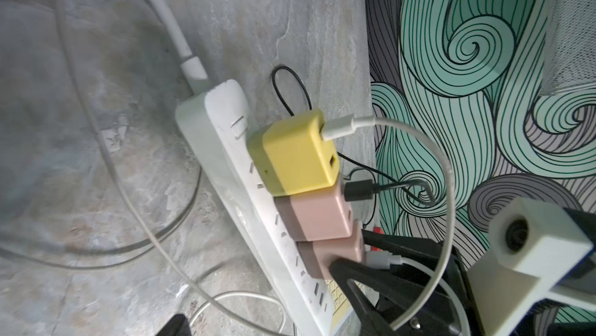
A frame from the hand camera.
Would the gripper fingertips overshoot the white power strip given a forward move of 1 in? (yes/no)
no
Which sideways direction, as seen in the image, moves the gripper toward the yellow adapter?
right
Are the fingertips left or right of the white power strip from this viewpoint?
right
